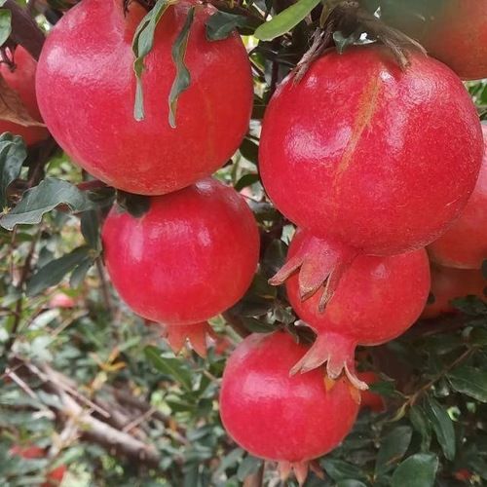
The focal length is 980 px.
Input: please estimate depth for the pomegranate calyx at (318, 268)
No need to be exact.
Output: The pomegranate calyx at (318, 268) has a depth from the camera of 42 cm.
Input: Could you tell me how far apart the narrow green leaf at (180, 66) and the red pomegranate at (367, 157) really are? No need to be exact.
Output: As the crow flies, the narrow green leaf at (180, 66) to the red pomegranate at (367, 157) is 8 cm.
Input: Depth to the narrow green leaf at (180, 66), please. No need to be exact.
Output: The narrow green leaf at (180, 66) has a depth from the camera of 38 cm.
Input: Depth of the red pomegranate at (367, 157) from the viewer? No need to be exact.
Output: From the lens, the red pomegranate at (367, 157) is about 39 cm away.
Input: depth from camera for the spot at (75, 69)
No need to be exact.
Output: Relative to the camera, the spot at (75, 69) sits at a depth of 41 cm.
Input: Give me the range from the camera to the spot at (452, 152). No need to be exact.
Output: The picture puts the spot at (452, 152) at a depth of 39 cm.
